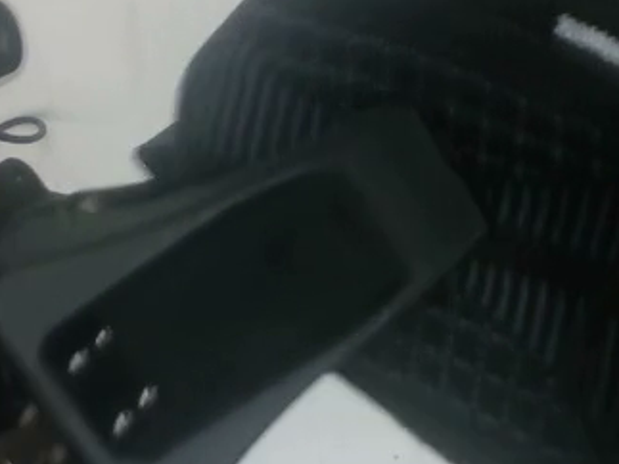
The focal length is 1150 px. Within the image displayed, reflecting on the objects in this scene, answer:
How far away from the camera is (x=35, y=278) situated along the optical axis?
6.81 inches

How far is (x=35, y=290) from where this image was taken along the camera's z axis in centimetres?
17.3

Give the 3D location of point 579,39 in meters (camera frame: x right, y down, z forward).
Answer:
(0.037, -0.026, 0.161)

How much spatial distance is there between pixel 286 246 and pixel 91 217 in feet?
0.105

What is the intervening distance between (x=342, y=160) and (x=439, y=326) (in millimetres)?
30

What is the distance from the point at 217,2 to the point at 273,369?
414 millimetres

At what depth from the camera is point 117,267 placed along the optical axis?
17.0cm

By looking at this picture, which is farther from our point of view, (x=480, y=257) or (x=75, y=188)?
(x=75, y=188)

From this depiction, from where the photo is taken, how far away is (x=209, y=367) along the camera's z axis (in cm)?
17.8

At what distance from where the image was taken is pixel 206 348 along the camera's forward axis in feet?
0.582

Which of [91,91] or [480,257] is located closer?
[480,257]

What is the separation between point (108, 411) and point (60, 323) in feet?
0.057

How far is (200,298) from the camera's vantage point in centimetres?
17.2

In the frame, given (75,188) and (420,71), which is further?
(75,188)

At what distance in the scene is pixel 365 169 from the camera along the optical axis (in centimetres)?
16.3

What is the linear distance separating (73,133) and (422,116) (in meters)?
0.517

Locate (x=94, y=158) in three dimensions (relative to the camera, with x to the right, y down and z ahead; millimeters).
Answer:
(-120, -41, 645)

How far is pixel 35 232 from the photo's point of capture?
18.0cm

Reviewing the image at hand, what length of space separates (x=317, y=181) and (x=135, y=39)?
471mm

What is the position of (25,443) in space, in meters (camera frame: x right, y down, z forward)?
(-0.047, 0.035, 0.188)

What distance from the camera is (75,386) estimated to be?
17.7 centimetres
